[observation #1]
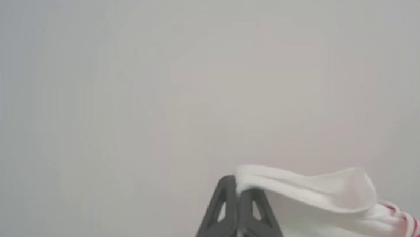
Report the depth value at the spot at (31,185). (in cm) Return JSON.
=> {"value_cm": 34.4}
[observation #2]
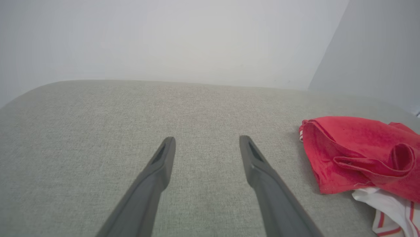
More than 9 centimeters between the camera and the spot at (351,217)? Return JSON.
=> {"value": true}
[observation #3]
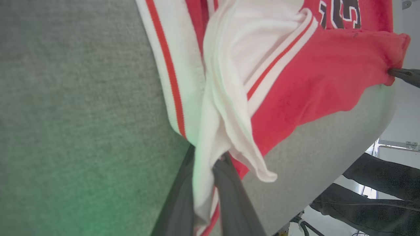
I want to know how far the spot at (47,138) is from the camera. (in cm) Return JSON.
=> {"value_cm": 7.1}
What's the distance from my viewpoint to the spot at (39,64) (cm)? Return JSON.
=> {"value_cm": 6.7}
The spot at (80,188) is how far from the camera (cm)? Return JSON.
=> {"value_cm": 8.0}
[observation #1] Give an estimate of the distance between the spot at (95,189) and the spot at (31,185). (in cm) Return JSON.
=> {"value_cm": 7.3}
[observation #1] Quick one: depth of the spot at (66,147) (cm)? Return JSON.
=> {"value_cm": 33.1}
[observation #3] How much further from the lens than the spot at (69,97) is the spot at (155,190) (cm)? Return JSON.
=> {"value_cm": 2.3}
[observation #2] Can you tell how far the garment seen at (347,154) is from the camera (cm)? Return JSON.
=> {"value_cm": 18.7}
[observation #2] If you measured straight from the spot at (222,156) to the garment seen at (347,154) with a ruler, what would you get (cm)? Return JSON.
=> {"value_cm": 15.1}
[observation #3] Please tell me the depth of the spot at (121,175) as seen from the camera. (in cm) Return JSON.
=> {"value_cm": 8.7}
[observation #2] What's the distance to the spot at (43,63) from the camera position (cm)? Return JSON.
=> {"value_cm": 53.8}
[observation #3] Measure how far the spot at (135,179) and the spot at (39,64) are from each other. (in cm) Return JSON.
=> {"value_cm": 7.3}
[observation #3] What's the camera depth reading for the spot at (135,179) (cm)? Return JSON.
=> {"value_cm": 9.1}
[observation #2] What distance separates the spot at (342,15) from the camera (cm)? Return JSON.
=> {"value_cm": 55.1}
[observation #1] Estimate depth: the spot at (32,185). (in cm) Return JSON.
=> {"value_cm": 34.4}
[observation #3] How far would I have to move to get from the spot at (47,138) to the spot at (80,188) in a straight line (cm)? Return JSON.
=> {"value_cm": 3.0}
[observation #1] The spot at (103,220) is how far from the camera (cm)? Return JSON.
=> {"value_cm": 35.4}
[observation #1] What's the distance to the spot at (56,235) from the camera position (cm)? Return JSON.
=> {"value_cm": 36.0}
